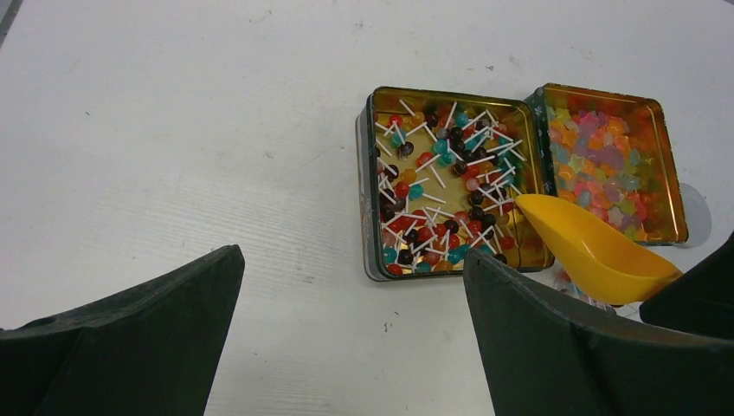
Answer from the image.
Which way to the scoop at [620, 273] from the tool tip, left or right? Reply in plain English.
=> For the scoop, it's right.
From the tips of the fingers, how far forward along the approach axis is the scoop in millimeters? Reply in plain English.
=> 48 mm ahead.
